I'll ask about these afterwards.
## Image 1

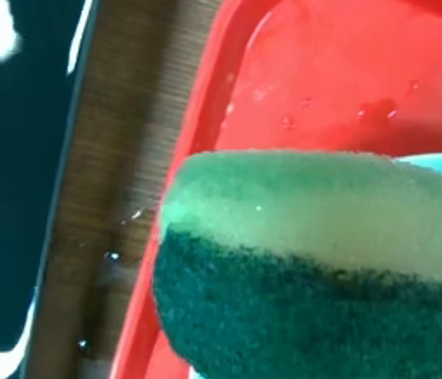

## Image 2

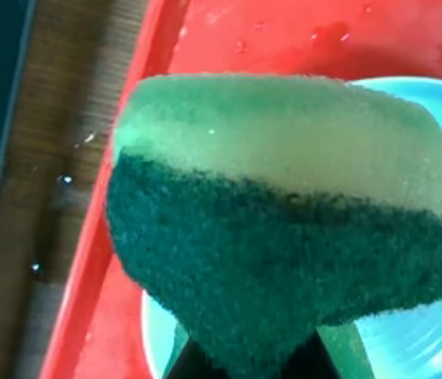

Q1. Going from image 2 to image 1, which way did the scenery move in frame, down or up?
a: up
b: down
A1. b

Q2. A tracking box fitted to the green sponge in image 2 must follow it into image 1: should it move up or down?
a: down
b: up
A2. a

